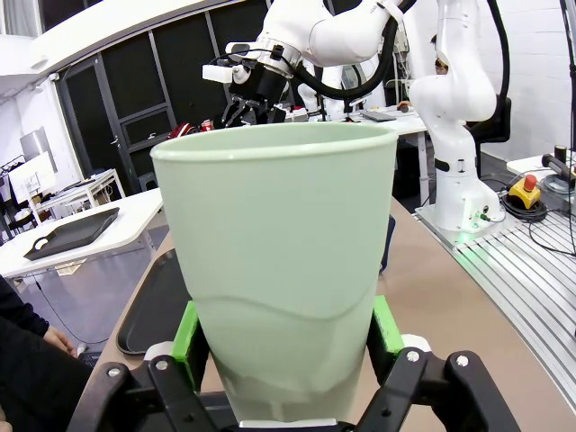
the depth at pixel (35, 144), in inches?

Roughly 158.7 inches

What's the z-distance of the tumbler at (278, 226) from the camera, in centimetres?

Roughly 7.5 centimetres

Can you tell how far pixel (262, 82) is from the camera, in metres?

Roughly 0.533 metres

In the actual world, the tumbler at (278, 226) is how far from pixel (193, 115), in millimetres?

Roughly 4809 millimetres

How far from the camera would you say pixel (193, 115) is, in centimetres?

Roughly 442.6 centimetres

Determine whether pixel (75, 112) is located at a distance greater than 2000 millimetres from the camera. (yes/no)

Yes

